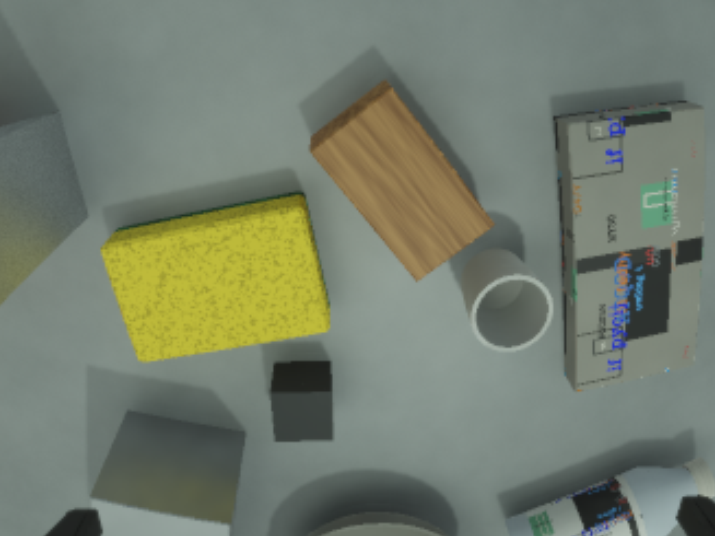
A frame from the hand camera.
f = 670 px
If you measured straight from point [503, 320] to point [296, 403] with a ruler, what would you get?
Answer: About 120 mm
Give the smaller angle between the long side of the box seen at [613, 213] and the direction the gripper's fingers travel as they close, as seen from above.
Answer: About 81°
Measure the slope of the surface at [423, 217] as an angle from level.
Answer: About 0°
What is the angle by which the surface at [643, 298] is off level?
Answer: About 0°
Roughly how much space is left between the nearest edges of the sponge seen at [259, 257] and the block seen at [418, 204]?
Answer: About 21 mm
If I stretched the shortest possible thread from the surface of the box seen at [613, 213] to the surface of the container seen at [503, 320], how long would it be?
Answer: About 20 mm
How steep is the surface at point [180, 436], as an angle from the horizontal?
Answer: About 90°
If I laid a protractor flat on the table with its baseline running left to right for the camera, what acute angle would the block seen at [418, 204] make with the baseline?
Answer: About 52°
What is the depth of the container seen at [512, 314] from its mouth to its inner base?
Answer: About 40 mm
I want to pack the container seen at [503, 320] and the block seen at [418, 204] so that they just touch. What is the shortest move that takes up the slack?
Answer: About 20 mm
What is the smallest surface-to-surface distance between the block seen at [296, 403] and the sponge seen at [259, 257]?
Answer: About 27 mm
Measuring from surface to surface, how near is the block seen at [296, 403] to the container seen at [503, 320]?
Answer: About 81 mm
